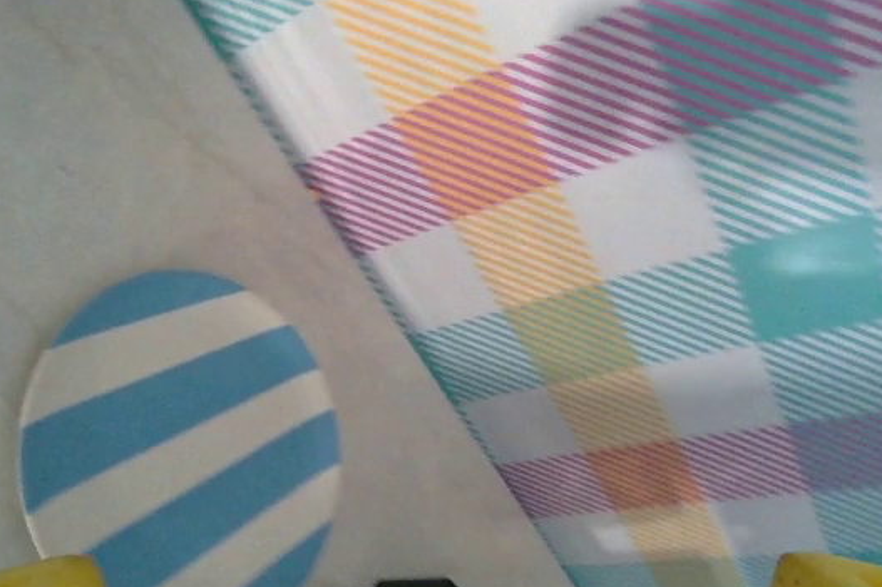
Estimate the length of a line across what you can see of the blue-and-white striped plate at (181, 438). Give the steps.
True size ~ 19.8 cm
Edges: (63, 329), (302, 584)
Size in the image = sqrt((302 - 63)**2 + (584 - 329)**2) = 349 px
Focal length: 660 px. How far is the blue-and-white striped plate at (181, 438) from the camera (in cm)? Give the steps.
Depth = focal length * true size / size in the image = 660 * 19.8 / 349 = 37.4 cm
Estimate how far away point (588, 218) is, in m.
0.463
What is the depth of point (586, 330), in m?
0.526
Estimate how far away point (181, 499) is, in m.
0.343
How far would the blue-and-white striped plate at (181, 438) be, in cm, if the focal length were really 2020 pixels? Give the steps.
Depth = focal length * true size / size in the image = 2020 * 19.8 / 349 = 114.6 cm
